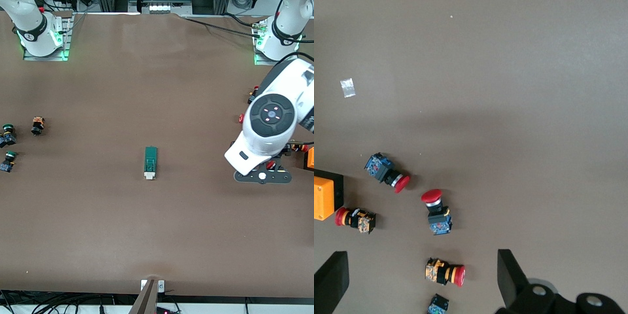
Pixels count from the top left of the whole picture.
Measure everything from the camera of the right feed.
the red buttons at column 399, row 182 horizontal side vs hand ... Left.
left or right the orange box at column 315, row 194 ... Left.
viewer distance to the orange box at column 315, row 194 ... 46cm.
